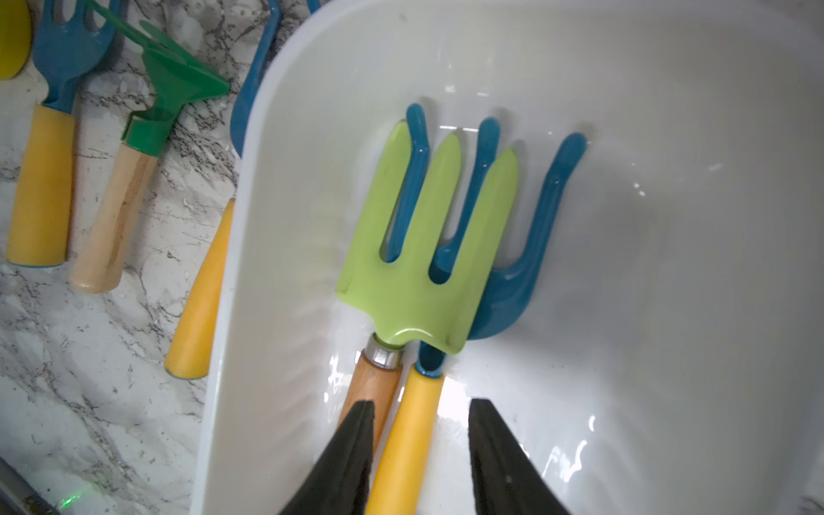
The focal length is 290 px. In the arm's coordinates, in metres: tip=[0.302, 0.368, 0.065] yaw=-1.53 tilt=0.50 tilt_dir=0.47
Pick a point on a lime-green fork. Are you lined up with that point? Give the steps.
Lime-green fork: at (414, 267)
Going straight down, the gripper lands at: (430, 379)
Gap right in the image ~ -0.009 m
Gap up in the image ~ 0.044 m
Image right, in the arm's axes = (cos(yaw), sin(yaw)) = (cos(-1.53), sin(-1.53)) = (0.041, -0.999)
Image up, in the arm's axes = (-sin(yaw), cos(yaw)) = (0.999, 0.041)
Move = gap right * image right + gap up * image up = -0.009 * (0.041, -0.999) + 0.044 * (0.999, 0.041) = (0.044, 0.011) m
New position = tip + move = (0.302, 0.368) + (0.044, 0.011) = (0.346, 0.379) m
Distance to move = sqrt(0.044**2 + 0.011**2) = 0.045 m
Lined up (within 0.02 m)? 0.045 >= 0.02, so no
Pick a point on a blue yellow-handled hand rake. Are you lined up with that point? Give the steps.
Blue yellow-handled hand rake: at (526, 267)
Going straight down, the gripper lands at: (430, 379)
Gap right in the image ~ 0.041 m
Gap up in the image ~ 0.045 m
Image right, in the arm's axes = (cos(yaw), sin(yaw)) = (cos(-1.53), sin(-1.53)) = (0.041, -0.999)
Image up, in the arm's axes = (-sin(yaw), cos(yaw)) = (0.999, 0.041)
Move = gap right * image right + gap up * image up = 0.041 * (0.041, -0.999) + 0.045 * (0.999, 0.041) = (0.047, -0.039) m
New position = tip + move = (0.302, 0.368) + (0.047, -0.039) = (0.349, 0.329) m
Distance to move = sqrt(0.047**2 + (-0.039)**2) = 0.061 m
Lined up (within 0.02 m)? 0.061 >= 0.02, so no
